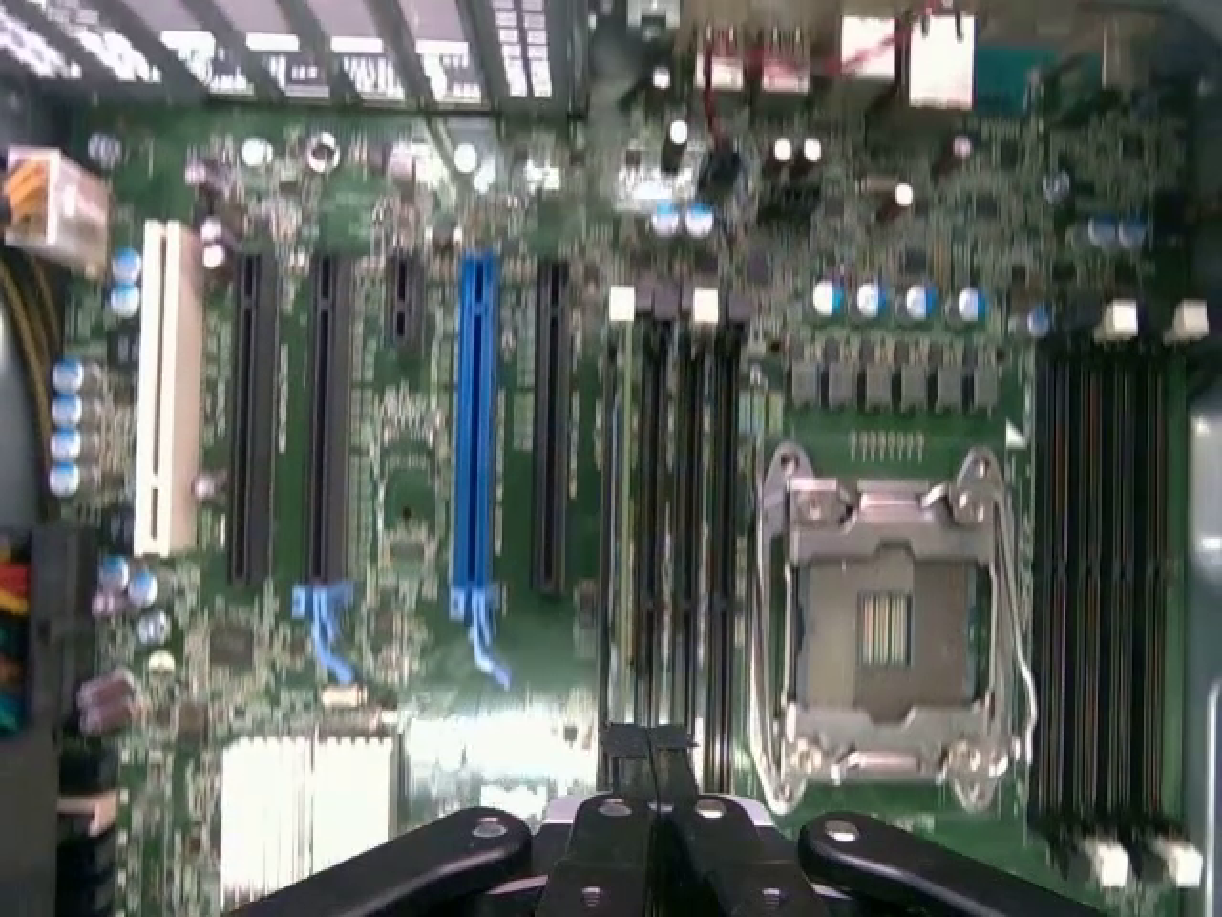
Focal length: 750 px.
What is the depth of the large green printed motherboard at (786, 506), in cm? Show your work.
Actual size ≈ 31.7 cm
Edge pixels: (72, 509), (1183, 505)
Size in the image = sqrt((1183 - 72)^2 + (509 - 505)^2) = 1111 px
Distance = focal length * actual size / size in the image = 750 * 31.7 / 1111 = 21.4 cm
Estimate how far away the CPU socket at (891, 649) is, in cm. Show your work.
Actual size ≈ 8.4 cm
Edge pixels: (891, 480), (891, 780)
Size in the image = 780 - 480 = 300 px
Distance = focal length * actual size / size in the image = 750 * 8.4 / 300 = 21.0 cm
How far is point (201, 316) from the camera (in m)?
0.21
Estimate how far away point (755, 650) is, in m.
0.21
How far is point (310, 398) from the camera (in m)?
0.21
